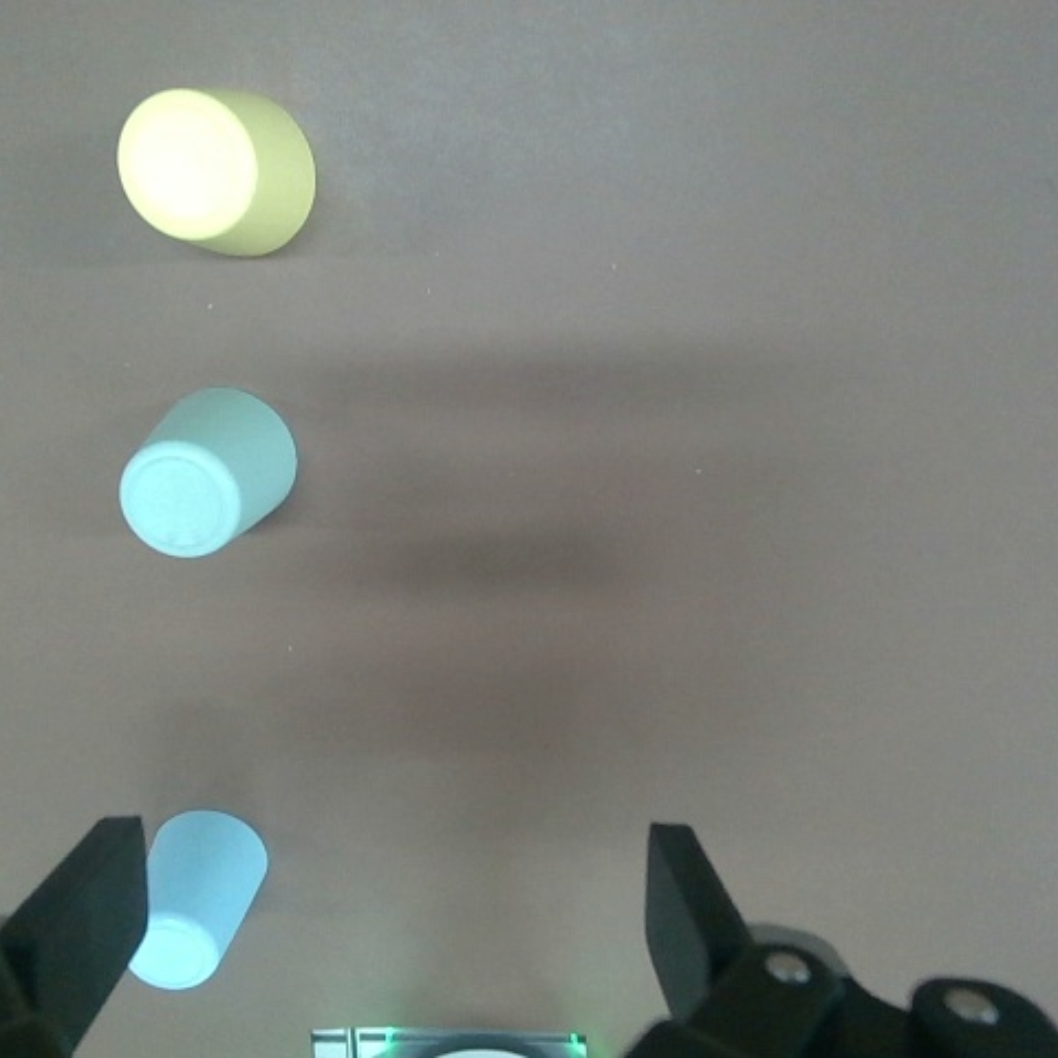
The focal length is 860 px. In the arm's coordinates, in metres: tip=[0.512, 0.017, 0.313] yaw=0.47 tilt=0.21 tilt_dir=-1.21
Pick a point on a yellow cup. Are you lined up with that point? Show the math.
Yellow cup: at (214, 173)
Going straight down, the gripper lands at: (449, 458)
Gap right in the image ~ -0.090 m
Gap up in the image ~ 0.138 m
Image right, in the arm's axes = (cos(yaw), sin(yaw)) = (cos(0.47), sin(0.47)) = (0.892, 0.453)
Image up, in the arm's axes = (-sin(yaw), cos(yaw)) = (-0.453, 0.892)
Move = gap right * image right + gap up * image up = -0.090 * (0.892, 0.453) + 0.138 * (-0.453, 0.892) = (-0.143, 0.082) m
Target = tip + move = (0.512, 0.017) + (-0.143, 0.082) = (0.369, 0.099) m
Distance to move = sqrt((-0.143)**2 + 0.082**2) = 0.165 m
Lined up (within 0.02 m)? 0.165 >= 0.02, so no
